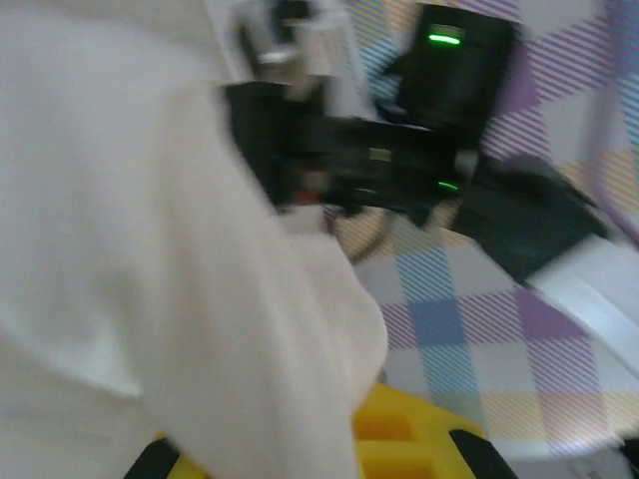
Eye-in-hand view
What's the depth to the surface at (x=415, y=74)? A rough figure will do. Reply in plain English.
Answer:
The surface at (x=415, y=74) is at a depth of 0.23 metres.
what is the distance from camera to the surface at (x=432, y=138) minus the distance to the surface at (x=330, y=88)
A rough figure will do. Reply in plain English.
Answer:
In this image, the surface at (x=432, y=138) is behind the surface at (x=330, y=88) by roughly 0.05 metres.
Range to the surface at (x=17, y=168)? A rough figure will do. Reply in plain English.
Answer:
The distance between the lens and the surface at (x=17, y=168) is 0.27 metres.
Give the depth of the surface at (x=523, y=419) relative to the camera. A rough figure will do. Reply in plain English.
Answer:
The surface at (x=523, y=419) is at a depth of 0.64 metres.
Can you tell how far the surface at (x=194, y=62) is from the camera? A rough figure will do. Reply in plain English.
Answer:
From the viewpoint of this photo, the surface at (x=194, y=62) is 0.45 metres away.
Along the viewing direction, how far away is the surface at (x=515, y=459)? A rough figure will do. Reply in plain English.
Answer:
The z-distance from the camera to the surface at (x=515, y=459) is 0.66 metres.
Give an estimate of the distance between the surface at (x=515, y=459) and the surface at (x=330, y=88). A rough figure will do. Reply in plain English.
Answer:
A straight line from the surface at (x=515, y=459) to the surface at (x=330, y=88) would be 0.73 metres long.
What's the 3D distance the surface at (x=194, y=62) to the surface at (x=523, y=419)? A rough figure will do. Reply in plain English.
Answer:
The direct distance between the surface at (x=194, y=62) and the surface at (x=523, y=419) works out to 0.73 metres.
